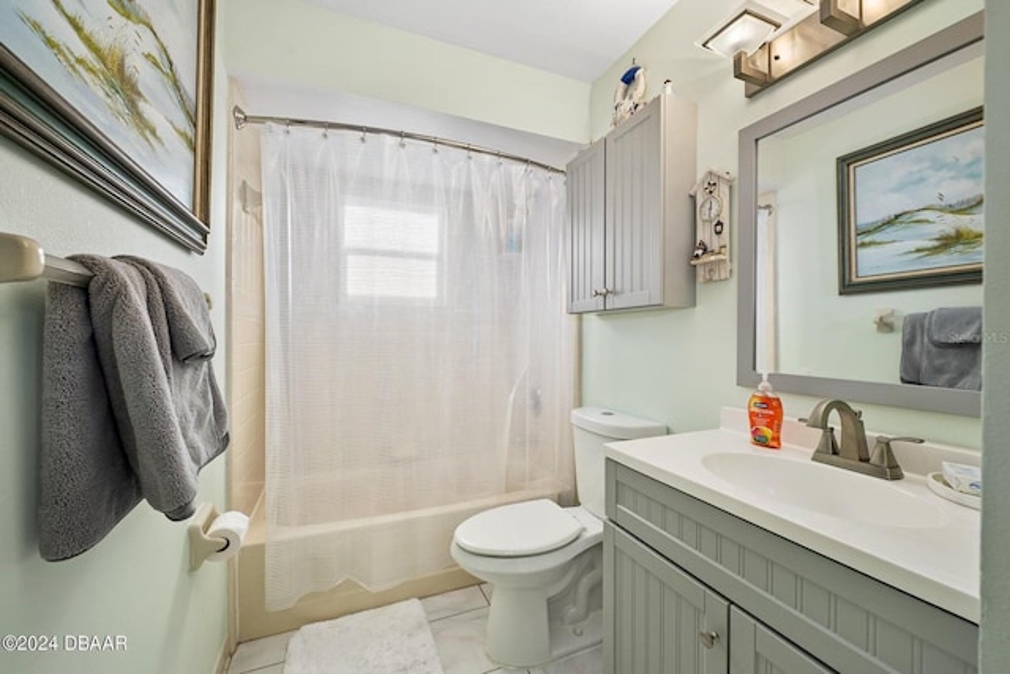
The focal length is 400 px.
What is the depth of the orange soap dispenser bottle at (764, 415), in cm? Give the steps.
Edge pixels: (765, 373), (765, 447)
Real span ≈ 20.8 cm
Apparent span = 447 − 373 = 74 px
Depth = focal length × real span / apparent span = 400 × 20.8 / 74 = 112.4 cm
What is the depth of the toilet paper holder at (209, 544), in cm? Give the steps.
Edge pixels: (215, 506), (191, 571)
Real span ≈ 18.9 cm
Apparent span = √((215 − 191)² + (571 − 506)²) = 69 px
Depth = focal length × real span / apparent span = 400 × 18.9 / 69 = 109.6 cm
